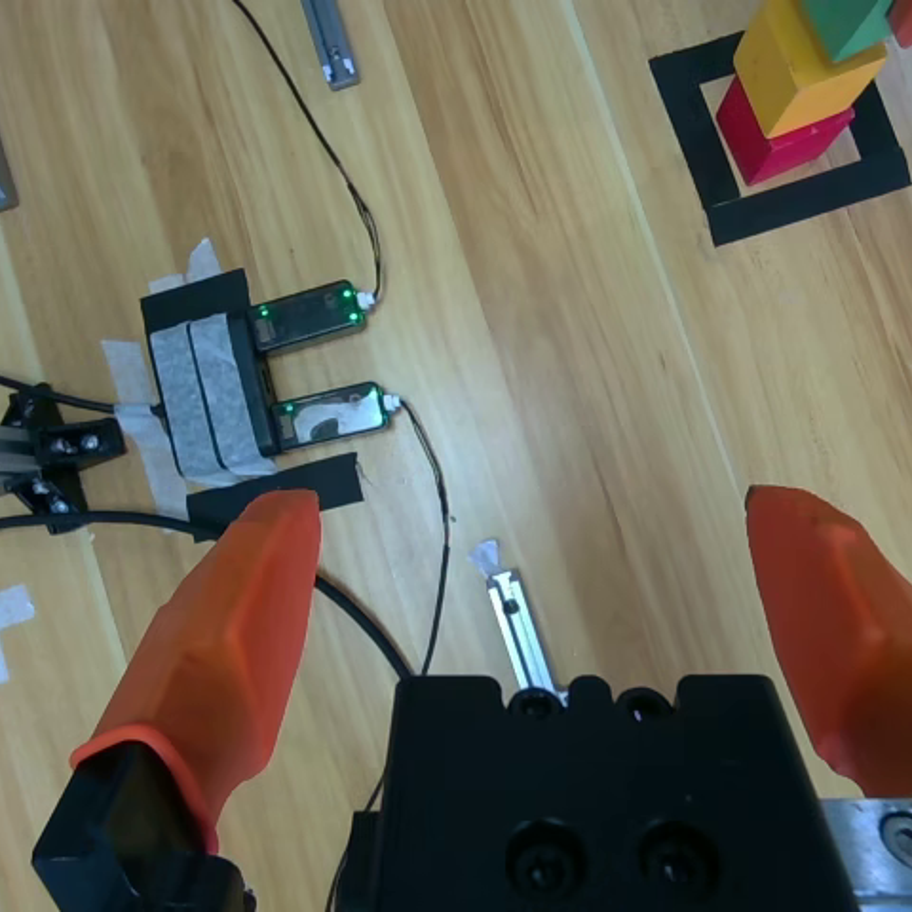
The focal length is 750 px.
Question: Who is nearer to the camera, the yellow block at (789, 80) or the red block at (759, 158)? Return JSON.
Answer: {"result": "yellow block"}

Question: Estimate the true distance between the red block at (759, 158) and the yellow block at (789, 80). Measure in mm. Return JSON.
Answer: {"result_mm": 56}

